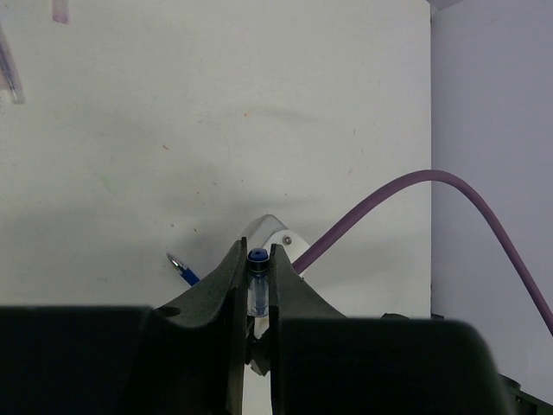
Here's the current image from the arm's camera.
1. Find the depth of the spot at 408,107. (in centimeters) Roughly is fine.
Somewhere near 66 centimeters.
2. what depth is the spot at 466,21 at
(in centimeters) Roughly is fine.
Close to 72 centimeters.
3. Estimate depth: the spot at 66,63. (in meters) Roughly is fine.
0.27 meters, roughly.
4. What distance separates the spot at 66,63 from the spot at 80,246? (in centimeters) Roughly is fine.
Straight line: 15 centimeters.
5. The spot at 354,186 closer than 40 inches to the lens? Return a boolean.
True
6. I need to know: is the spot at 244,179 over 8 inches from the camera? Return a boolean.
True
